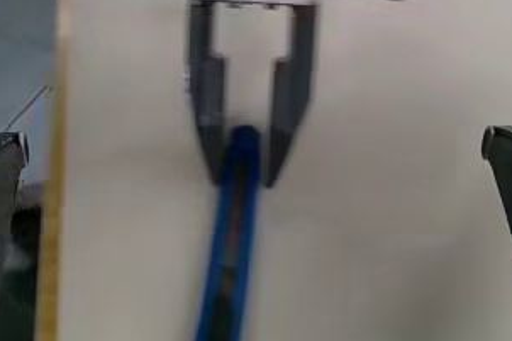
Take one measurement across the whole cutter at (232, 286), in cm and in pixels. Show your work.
True size ≈ 1.5 cm
Edges: (206, 282), (248, 289)
Size in pixels = √((248 - 206)² + (289 - 282)²) = 43 px
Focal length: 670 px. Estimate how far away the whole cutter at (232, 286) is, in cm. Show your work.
Depth = focal length · true size / size in pixels = 670 · 1.5 / 43 = 23.4 cm
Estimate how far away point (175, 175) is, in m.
0.261
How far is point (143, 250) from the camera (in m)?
0.243
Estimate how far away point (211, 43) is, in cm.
24.1
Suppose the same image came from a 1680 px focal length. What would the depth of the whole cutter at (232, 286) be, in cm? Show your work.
Depth = focal length · true size / size in pixels = 1680 · 1.5 / 43 = 58.6 cm
